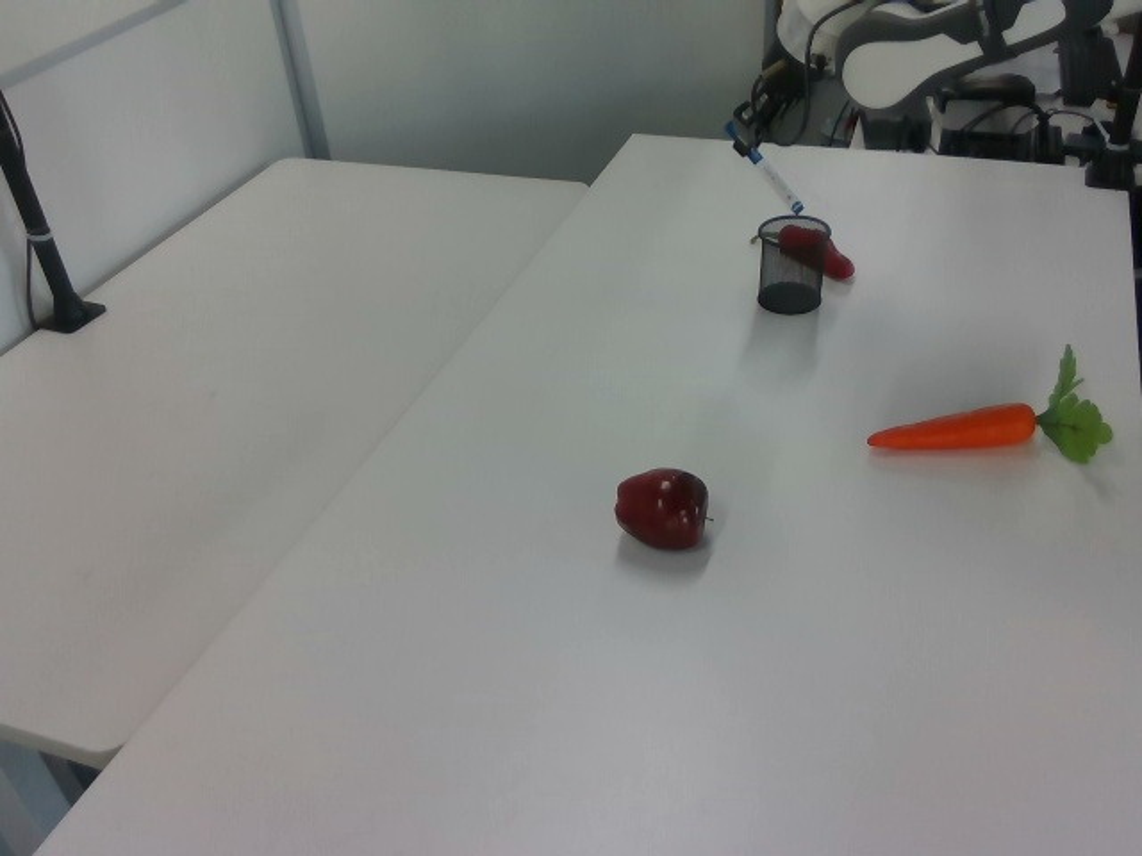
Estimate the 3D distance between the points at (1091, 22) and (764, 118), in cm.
41.6
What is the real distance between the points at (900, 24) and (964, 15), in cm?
6.3
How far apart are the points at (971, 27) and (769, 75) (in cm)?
28.6
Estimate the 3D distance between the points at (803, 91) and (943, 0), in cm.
20.2
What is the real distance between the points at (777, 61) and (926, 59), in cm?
23.0
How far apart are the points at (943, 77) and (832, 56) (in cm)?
17.8
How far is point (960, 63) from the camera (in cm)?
100.3
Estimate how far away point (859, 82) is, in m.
1.05
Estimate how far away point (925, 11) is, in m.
1.04
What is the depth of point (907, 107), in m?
1.06
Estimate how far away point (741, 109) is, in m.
1.25
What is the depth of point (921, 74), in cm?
102.3
